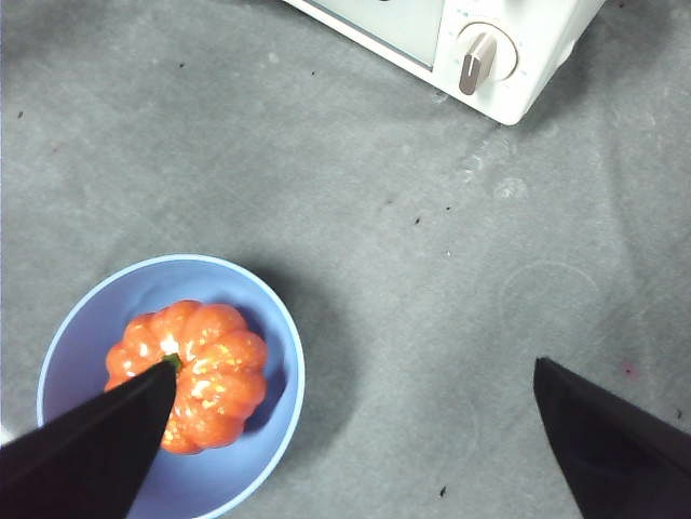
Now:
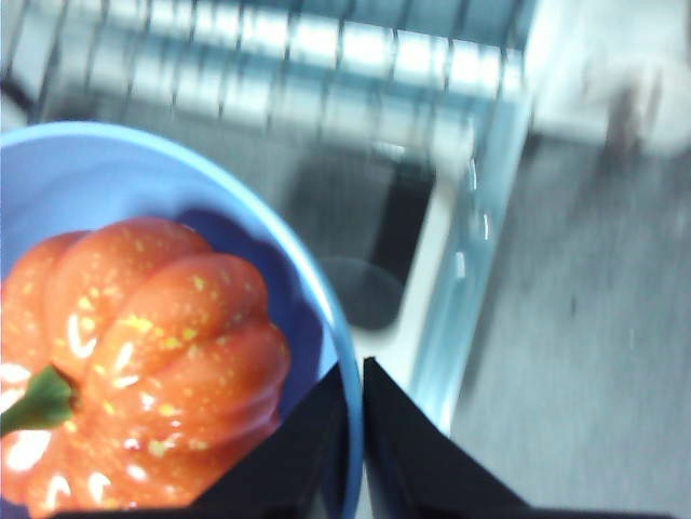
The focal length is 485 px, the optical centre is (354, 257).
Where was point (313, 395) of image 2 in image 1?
on the gripper
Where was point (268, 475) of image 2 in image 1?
on the gripper
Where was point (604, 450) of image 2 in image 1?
[399, 328]
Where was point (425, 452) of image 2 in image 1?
on the gripper
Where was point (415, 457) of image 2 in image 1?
on the gripper
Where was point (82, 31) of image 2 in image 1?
out of view
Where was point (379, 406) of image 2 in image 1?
on the gripper
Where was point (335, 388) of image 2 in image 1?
on the gripper
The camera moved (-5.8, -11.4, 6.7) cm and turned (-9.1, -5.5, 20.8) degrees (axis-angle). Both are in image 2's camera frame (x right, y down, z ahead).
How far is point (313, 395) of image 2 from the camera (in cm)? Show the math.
In image 1: it moves with the camera, so can't triangulate
Depth ≈ 10.1 cm
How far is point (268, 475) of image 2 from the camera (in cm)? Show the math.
In image 1: it moves with the camera, so can't triangulate
Depth ≈ 7.4 cm
